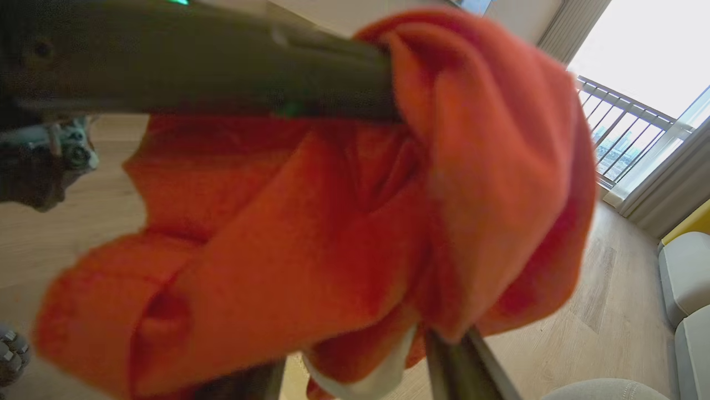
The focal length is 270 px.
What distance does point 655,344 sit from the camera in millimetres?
1057

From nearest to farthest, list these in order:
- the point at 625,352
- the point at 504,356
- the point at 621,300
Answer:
the point at 504,356, the point at 625,352, the point at 621,300

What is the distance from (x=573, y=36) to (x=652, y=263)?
7.288 ft

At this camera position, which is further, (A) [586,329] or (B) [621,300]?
(B) [621,300]

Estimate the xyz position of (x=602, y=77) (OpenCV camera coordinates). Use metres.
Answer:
(2.533, -1.247, 2.701)

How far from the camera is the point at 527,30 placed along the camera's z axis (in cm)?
259.1

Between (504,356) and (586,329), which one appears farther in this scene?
(586,329)

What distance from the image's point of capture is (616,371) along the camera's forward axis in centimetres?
86.1

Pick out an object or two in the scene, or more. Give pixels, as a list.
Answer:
- garment (332, 233)

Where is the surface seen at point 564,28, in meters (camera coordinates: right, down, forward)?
(2.123, -1.719, 2.665)

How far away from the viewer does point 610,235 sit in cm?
194.8

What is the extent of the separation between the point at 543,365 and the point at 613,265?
4.022 ft

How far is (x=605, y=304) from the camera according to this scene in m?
1.17

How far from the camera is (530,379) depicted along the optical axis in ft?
2.38

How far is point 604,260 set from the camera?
60.81 inches

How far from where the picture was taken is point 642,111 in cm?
252.2

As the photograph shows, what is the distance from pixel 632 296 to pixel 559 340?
82.0cm

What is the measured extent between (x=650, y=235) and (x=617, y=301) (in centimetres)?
190.2
